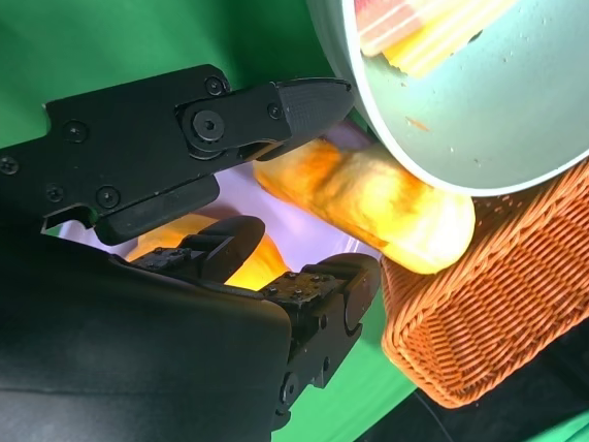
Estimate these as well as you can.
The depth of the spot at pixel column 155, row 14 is 16.3 centimetres.
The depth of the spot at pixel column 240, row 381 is 6.9 centimetres.
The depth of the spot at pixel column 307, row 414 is 41.3 centimetres.
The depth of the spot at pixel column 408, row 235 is 15.7 centimetres.
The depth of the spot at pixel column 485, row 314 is 36.3 centimetres.
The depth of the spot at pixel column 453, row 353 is 36.0 centimetres.
